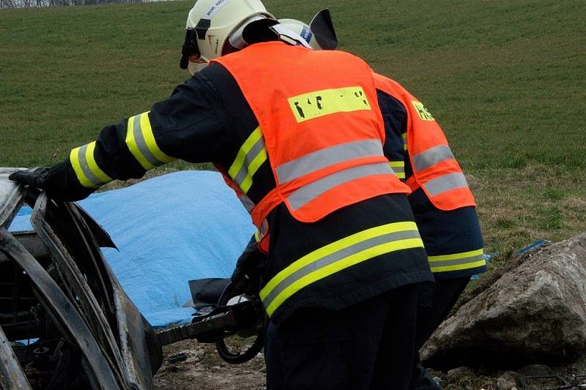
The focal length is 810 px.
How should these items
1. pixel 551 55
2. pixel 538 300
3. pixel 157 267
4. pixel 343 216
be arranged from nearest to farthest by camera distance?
pixel 343 216 < pixel 538 300 < pixel 157 267 < pixel 551 55

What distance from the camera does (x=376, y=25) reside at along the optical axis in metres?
29.7

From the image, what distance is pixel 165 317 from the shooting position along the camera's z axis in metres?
5.09

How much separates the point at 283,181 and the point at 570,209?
18.0ft

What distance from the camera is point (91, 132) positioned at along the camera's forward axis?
51.6ft

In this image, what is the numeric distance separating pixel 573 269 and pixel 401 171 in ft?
5.16

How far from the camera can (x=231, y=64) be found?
8.67 feet

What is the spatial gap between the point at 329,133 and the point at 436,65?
853 inches

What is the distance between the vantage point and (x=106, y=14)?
34.9 meters

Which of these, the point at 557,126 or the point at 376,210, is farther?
the point at 557,126

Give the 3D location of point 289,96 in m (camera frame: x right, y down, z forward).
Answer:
(-0.01, -0.32, 2.57)

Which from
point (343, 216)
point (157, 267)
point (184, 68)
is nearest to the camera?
point (343, 216)

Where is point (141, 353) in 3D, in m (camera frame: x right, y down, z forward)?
(-0.58, 0.60, 3.07)

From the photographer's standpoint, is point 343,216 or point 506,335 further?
point 506,335

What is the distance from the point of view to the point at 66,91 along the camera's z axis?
21.5m

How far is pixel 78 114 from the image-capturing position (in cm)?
1852

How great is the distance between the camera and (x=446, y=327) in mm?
4246

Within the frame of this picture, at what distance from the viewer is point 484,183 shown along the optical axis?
352 inches

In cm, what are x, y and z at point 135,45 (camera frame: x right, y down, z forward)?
(-563, -535, 2889)

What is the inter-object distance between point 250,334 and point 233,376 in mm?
1082

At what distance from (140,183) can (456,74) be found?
16.0m

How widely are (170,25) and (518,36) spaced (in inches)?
540

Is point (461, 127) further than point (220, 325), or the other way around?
point (461, 127)
